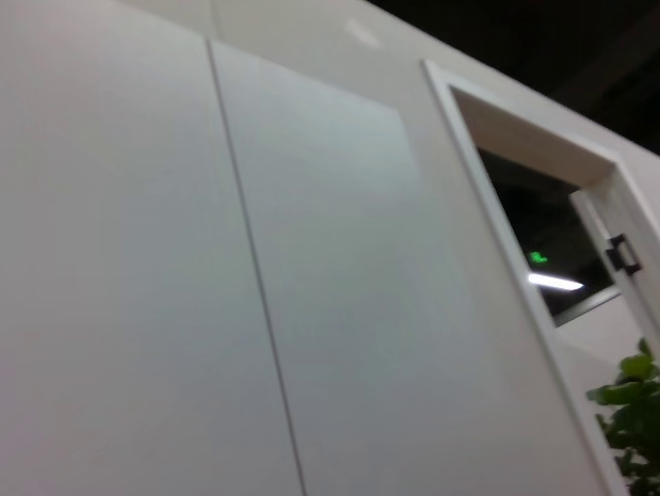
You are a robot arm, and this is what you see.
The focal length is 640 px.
**Question:** Of the surface at (13,466) and the surface at (628,91), which one is farther from the camera?
**Answer:** surface at (628,91)

**Question:** Estimate the camera's range to the surface at (243,220). Answer in millimeters.
**Answer:** 786

**Question:** Is the surface at (196,129) less than 510 mm away from where the picture was taken? Write 1 for yes and 0 for no.
**Answer:** 0

**Question:** Distance, the surface at (243,220) to the surface at (576,94)? Answer in millimeters.
**Answer:** 3619

**Question:** Can you tell me which is farther away, the surface at (363,219) or the surface at (576,94)?
**Answer:** surface at (576,94)

**Question:** what depth is the surface at (82,106) at
Answer in millimeters.
**Answer:** 710

